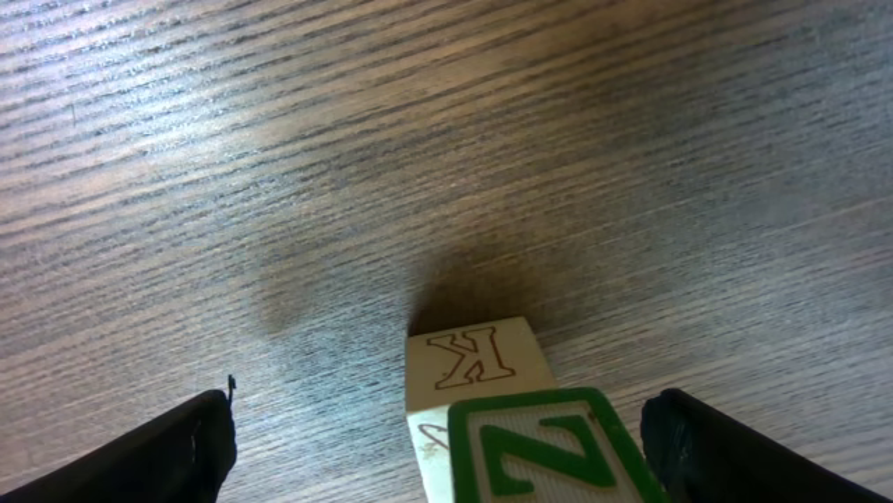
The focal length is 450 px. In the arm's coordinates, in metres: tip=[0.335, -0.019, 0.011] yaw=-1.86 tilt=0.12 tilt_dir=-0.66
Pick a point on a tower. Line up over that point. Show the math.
Tower: pixel (480, 384)
Where the gripper would land: (442, 413)
Offset right in the image ≈ 0.008 m
Offset up in the image ≈ 0.008 m
Image right, in the arm's axes = (cos(yaw), sin(yaw)) = (cos(-1.86), sin(-1.86)) = (-0.285, -0.958)
Image up, in the arm's axes = (-sin(yaw), cos(yaw)) = (0.958, -0.285)
Move = offset right × image right + offset up × image up = 0.008 × (-0.285, -0.958) + 0.008 × (0.958, -0.285) = (0.005, -0.010) m
New position = tip + move = (0.335, -0.019) + (0.005, -0.010) = (0.340, -0.029) m
Distance to move = √(0.005² + (-0.010)²) = 0.011 m
Lined up before the move (within 0.02 m)? 0.011 < 0.02, so yes
